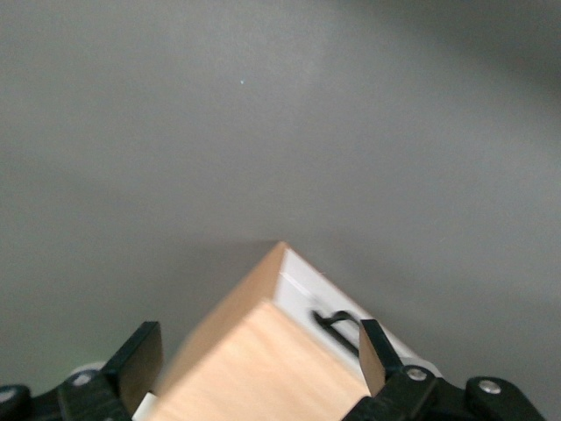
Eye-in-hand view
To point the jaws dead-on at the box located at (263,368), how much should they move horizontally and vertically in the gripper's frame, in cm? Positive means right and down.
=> [-1.2, 12.6]
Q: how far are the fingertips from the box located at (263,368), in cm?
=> 23.5
